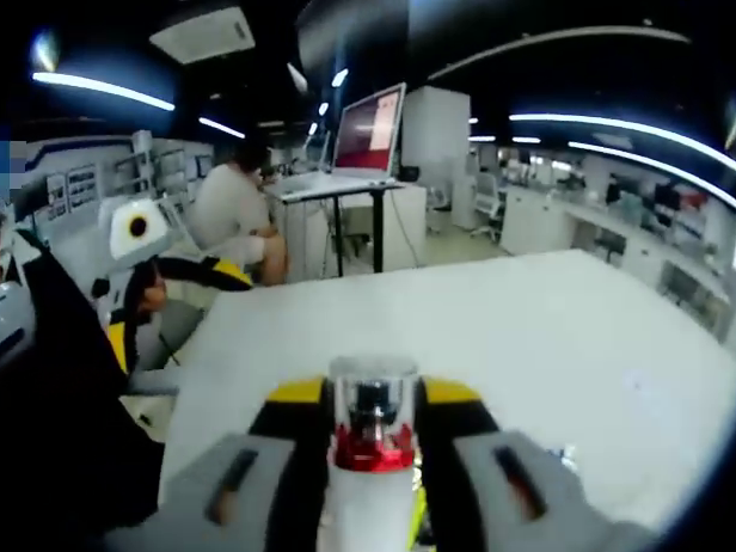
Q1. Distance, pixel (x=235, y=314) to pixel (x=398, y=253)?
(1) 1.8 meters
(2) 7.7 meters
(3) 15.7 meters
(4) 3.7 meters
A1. 1

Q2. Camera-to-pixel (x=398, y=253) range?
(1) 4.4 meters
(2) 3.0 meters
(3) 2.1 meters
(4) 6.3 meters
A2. 3

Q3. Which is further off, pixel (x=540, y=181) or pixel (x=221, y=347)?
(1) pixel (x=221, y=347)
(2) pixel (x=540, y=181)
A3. 2

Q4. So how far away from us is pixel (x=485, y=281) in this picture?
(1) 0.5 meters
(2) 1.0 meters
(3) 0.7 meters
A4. 1

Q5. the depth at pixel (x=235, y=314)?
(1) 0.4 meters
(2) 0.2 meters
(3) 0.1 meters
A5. 1

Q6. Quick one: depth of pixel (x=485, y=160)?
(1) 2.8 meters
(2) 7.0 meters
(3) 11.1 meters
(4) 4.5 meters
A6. 4

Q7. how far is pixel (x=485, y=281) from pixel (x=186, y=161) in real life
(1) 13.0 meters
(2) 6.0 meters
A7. 2

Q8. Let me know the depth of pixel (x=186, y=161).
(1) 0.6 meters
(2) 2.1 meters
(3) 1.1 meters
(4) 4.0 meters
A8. 4

